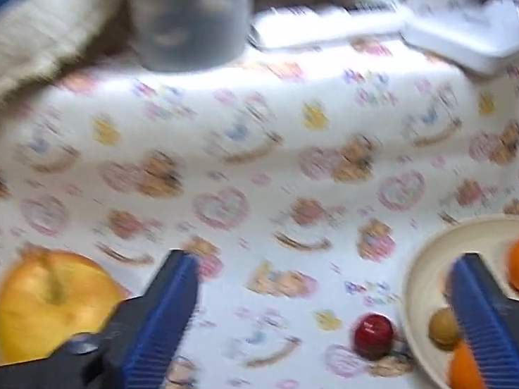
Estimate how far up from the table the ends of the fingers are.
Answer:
Roughly 0.140 metres.
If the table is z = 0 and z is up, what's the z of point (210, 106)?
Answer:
Roughly 0.128 metres.
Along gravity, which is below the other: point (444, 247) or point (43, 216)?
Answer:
Point (444, 247).
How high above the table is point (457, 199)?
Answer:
Roughly 0.037 metres.
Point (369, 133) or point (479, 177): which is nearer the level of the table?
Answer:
Point (479, 177).
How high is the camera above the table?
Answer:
Roughly 0.233 metres.
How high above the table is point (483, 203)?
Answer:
Roughly 0.030 metres.
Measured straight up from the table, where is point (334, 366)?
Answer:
Roughly 0.000 metres.
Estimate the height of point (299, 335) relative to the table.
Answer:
Roughly 0.000 metres.
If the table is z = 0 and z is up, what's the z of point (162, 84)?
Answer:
Roughly 0.142 metres.
